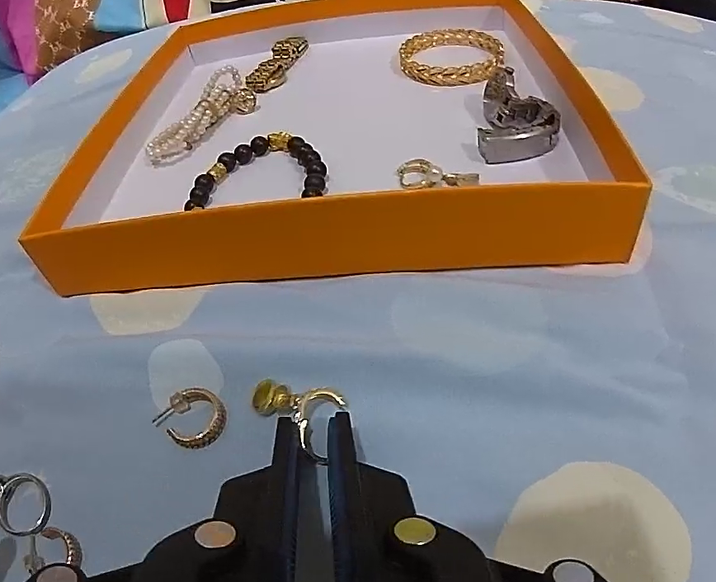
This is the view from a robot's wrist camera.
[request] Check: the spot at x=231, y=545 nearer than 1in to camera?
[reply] no
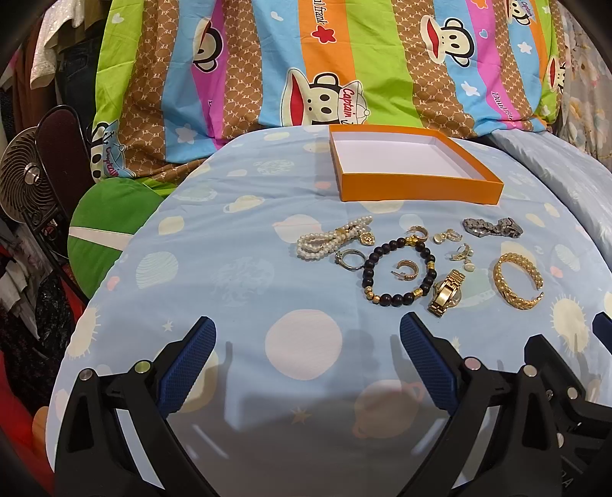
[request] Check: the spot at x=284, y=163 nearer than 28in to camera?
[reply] yes
